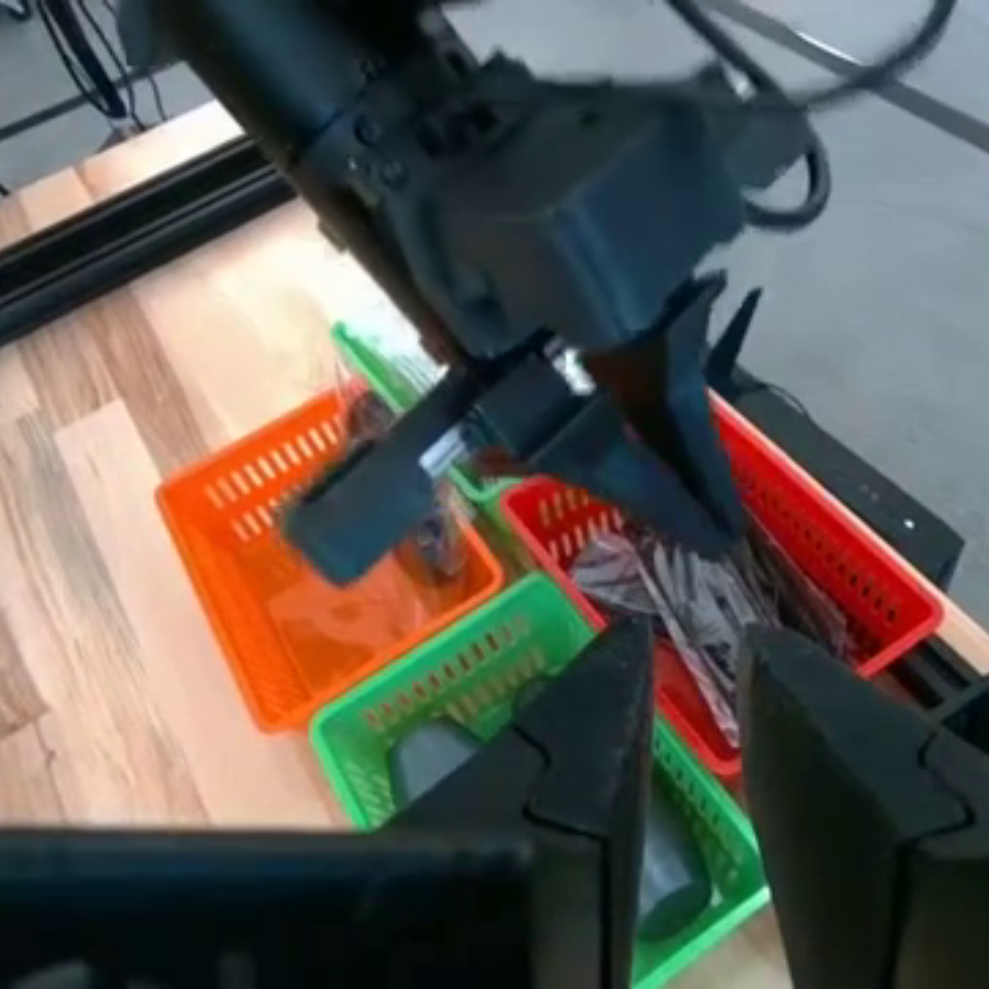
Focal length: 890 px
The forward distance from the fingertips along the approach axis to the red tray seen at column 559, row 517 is 0.273 m.
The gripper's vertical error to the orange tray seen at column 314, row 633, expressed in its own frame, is 0.154 m down.
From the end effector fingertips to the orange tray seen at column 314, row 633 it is 0.353 m.
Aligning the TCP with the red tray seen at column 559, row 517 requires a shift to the left.
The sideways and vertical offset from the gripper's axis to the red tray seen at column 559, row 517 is 0.034 m left and 0.092 m down.
